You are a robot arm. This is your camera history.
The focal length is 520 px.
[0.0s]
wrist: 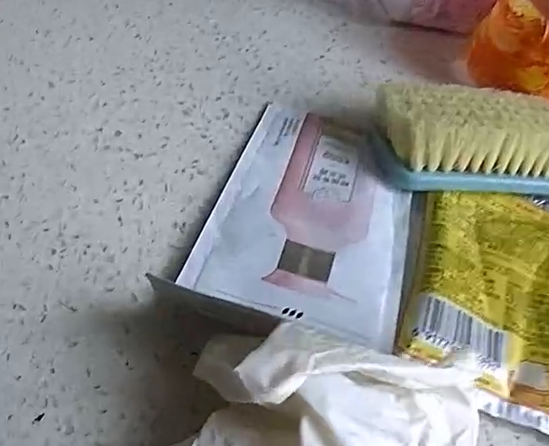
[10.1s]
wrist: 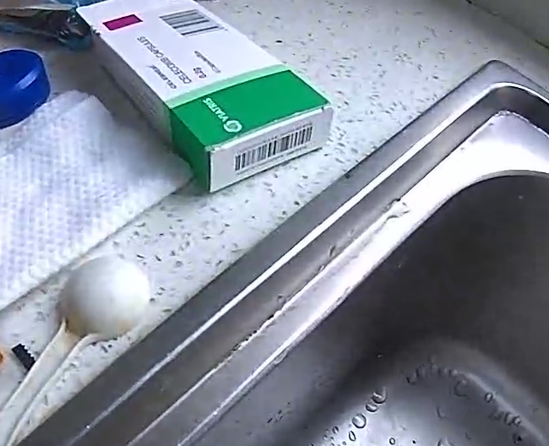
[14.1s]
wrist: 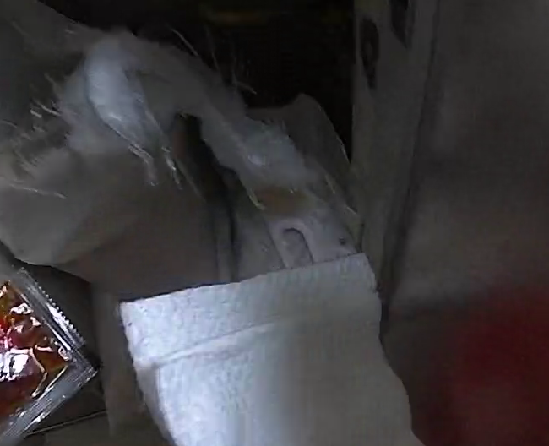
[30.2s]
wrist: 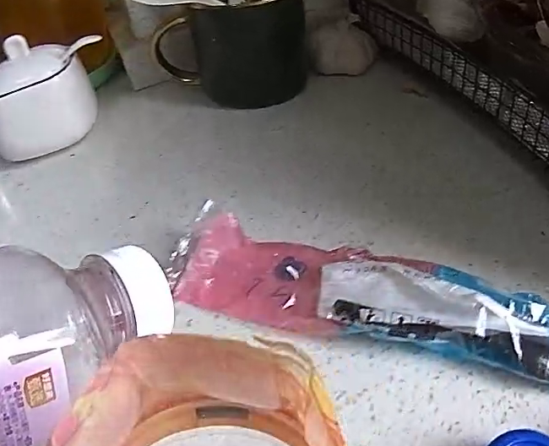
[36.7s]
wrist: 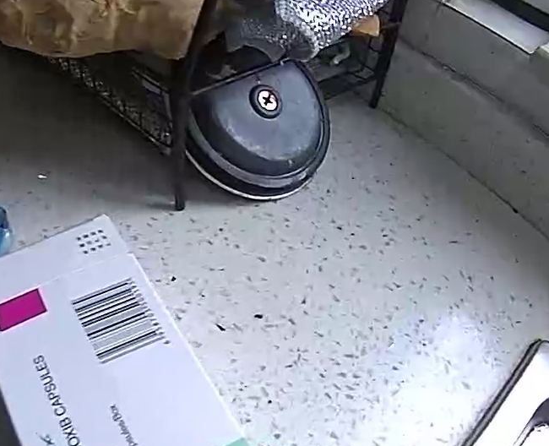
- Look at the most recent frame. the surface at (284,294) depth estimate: 18.7 cm.
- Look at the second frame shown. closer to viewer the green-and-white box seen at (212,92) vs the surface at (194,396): The surface at (194,396).
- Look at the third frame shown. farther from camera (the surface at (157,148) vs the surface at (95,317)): The surface at (95,317).
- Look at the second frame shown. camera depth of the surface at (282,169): 19.9 cm.
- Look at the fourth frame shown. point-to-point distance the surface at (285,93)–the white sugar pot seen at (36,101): 17.2 cm.
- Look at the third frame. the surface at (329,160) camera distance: 43.4 cm.
